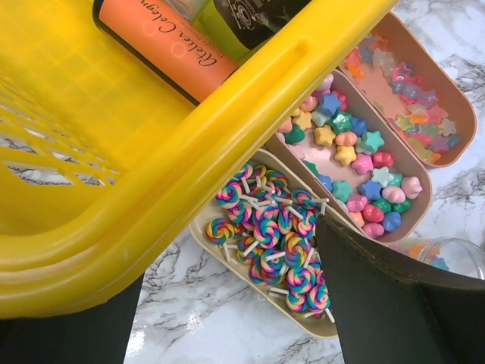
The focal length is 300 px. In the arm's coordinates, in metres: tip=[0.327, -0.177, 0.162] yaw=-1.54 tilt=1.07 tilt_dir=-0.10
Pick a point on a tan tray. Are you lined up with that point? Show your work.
Tan tray: at (322, 329)
Spot straight below the gripper: (205, 231)
Gap right in the image ≈ 0.105 m
Gap up in the image ≈ -0.088 m
Image right, in the arm's axes = (cos(yaw), sin(yaw)) = (cos(-1.54), sin(-1.54)) = (0.031, -1.000)
Image up, in the arm's axes = (-sin(yaw), cos(yaw)) = (1.000, 0.031)
Move = gap right * image right + gap up * image up = 0.105 * (0.031, -1.000) + (-0.088) * (1.000, 0.031) = (-0.085, -0.108) m
New position = tip + move = (0.327, -0.177) + (-0.085, -0.108) = (0.242, -0.285) m
Length of the move = sqrt((-0.085)^2 + (-0.108)^2) = 0.137 m
Lined up (within 0.02 m)? 0.137 >= 0.02, so no
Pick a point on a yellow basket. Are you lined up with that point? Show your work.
Yellow basket: at (135, 196)
Spot straight below the gripper: (205, 231)
Gap right in the image ≈ -0.035 m
Gap up in the image ≈ -0.001 m
Image right, in the arm's axes = (cos(yaw), sin(yaw)) = (cos(-1.54), sin(-1.54)) = (0.031, -1.000)
Image up, in the arm's axes = (-sin(yaw), cos(yaw)) = (1.000, 0.031)
Move = gap right * image right + gap up * image up = -0.035 * (0.031, -1.000) + (-0.001) * (1.000, 0.031) = (-0.002, 0.035) m
New position = tip + move = (0.327, -0.177) + (-0.002, 0.035) = (0.325, -0.142) m
Length of the move = sqrt((-0.002)^2 + 0.035^2) = 0.035 m
Lined up (within 0.02 m)? 0.035 >= 0.02, so no
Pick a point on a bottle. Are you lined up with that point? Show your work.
Bottle: at (147, 26)
Spot straight below the gripper: (205, 231)
Gap right in the image ≈ -0.056 m
Gap up in the image ≈ 0.163 m
Image right, in the arm's axes = (cos(yaw), sin(yaw)) = (cos(-1.54), sin(-1.54)) = (0.031, -1.000)
Image up, in the arm's axes = (-sin(yaw), cos(yaw)) = (1.000, 0.031)
Move = gap right * image right + gap up * image up = -0.056 * (0.031, -1.000) + 0.163 * (1.000, 0.031) = (0.161, 0.061) m
New position = tip + move = (0.327, -0.177) + (0.161, 0.061) = (0.488, -0.116) m
Length of the move = sqrt(0.161^2 + 0.061^2) = 0.172 m
Lined up (within 0.02 m)? 0.172 >= 0.02, so no
